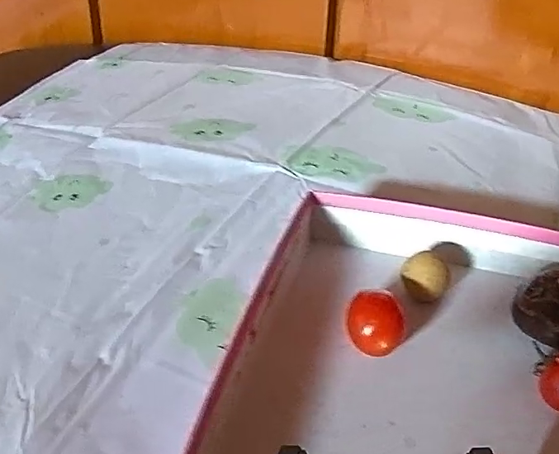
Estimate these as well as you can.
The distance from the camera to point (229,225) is 29.4cm.
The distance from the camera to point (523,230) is 23.8cm.
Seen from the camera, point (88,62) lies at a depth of 58.8cm.
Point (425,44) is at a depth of 49.4cm.
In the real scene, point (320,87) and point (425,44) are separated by 13.6cm, point to point.
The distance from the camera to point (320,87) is 45.2cm.
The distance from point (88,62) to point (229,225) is 42.2cm.
